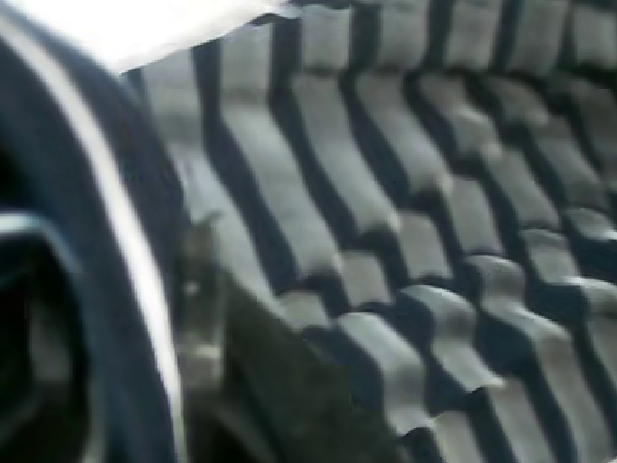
Of the t-shirt at pixel (494, 187) and the spot at (199, 154), the more distant from the viewpoint is the t-shirt at pixel (494, 187).
Measured in 3D, the distance from the t-shirt at pixel (494, 187) to the spot at (252, 108) is 3.6 in.
The distance between the lens and the spot at (514, 88) is 11.9 in.
Of the spot at (183, 95) and the spot at (479, 86), the more distant from the viewpoint is the spot at (479, 86).
